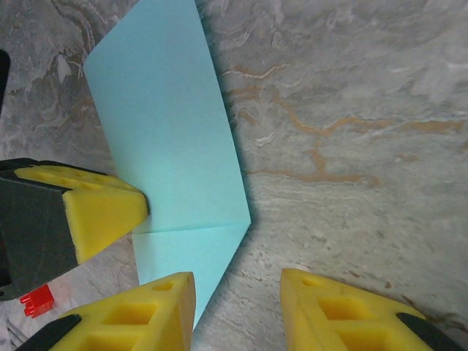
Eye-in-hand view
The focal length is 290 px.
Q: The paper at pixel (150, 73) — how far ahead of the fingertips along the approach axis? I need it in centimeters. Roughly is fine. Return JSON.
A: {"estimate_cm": 7}
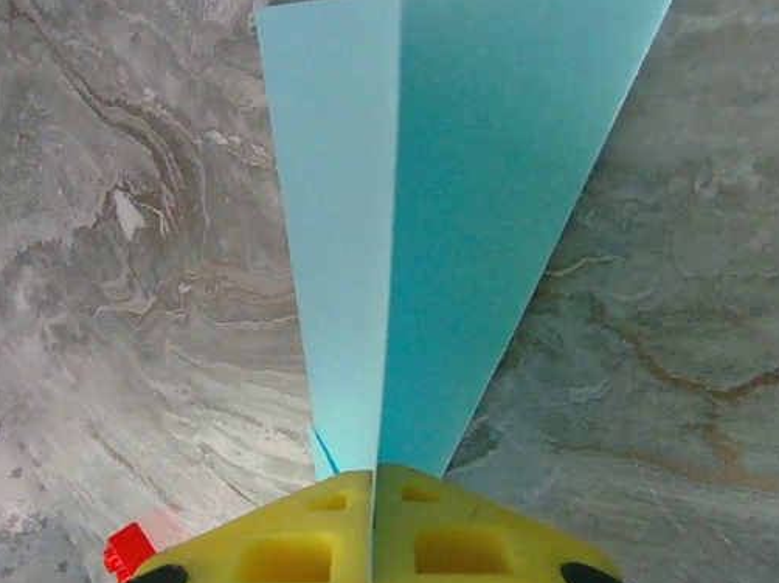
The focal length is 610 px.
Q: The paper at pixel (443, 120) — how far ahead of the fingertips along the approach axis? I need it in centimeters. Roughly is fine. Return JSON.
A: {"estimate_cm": 3}
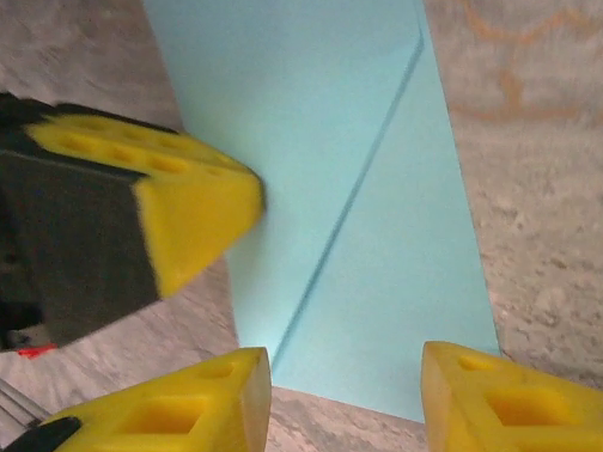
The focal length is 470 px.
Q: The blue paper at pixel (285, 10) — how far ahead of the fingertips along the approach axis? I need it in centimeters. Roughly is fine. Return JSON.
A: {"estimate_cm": 6}
